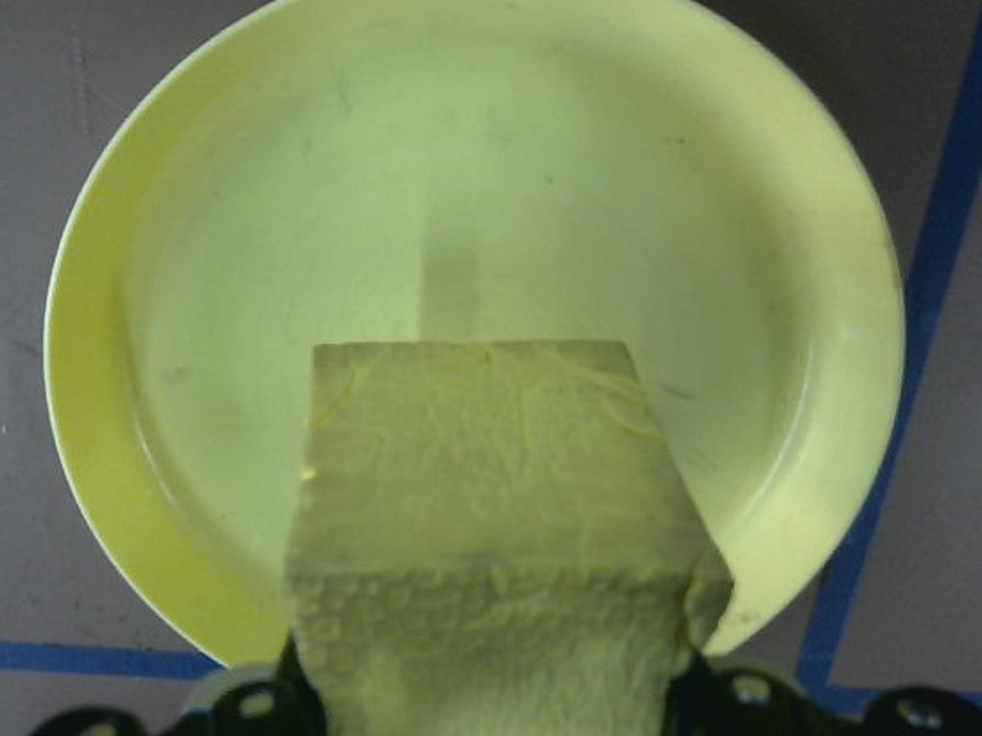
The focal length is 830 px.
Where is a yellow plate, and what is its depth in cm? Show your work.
Position in the image: (450, 145)
Endpoints: (47, 314), (898, 295)
Apparent size = sqrt((898 - 47)**2 + (314 - 295)**2) = 851 px
True size ~ 18.2 cm
Distance = focal length * true size / apparent size = 830 * 18.2 / 851 = 17.8 cm
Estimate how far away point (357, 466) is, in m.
0.127
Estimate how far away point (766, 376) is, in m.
0.196
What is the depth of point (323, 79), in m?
0.174
